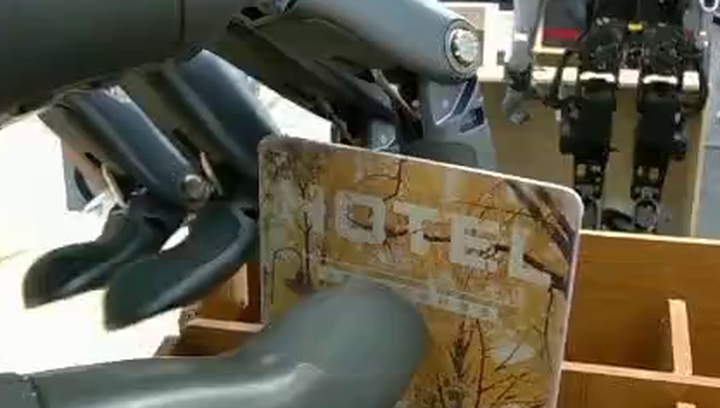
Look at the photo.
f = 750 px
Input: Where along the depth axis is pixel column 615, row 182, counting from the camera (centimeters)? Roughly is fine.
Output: 195 centimeters
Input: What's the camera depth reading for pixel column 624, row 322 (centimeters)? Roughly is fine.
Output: 15 centimeters
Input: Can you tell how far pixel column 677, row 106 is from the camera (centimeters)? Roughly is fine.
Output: 183 centimeters
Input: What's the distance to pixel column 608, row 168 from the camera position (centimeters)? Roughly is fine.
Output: 194 centimeters
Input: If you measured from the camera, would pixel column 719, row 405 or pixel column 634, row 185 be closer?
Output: pixel column 719, row 405
